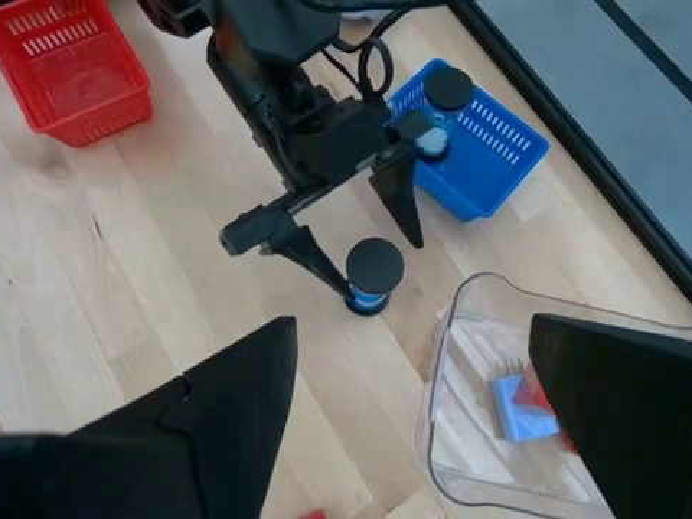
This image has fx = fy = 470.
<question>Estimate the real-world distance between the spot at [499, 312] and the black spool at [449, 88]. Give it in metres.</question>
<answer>0.222 metres.</answer>
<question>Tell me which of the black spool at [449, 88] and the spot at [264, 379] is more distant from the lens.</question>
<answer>The black spool at [449, 88].</answer>
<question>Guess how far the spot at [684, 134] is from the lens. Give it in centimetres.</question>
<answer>153.4 centimetres.</answer>
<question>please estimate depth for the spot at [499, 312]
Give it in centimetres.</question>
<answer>46.3 centimetres.</answer>
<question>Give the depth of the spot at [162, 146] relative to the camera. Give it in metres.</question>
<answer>0.505 metres.</answer>
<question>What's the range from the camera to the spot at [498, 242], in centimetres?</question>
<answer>48.7 centimetres.</answer>
